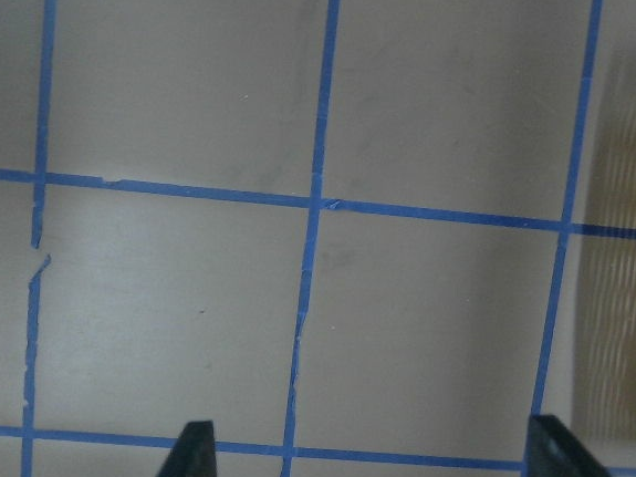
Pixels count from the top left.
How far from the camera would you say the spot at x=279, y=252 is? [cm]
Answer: 47.4
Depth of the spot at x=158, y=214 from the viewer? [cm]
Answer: 46.8
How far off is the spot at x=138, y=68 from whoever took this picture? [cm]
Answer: 45.3
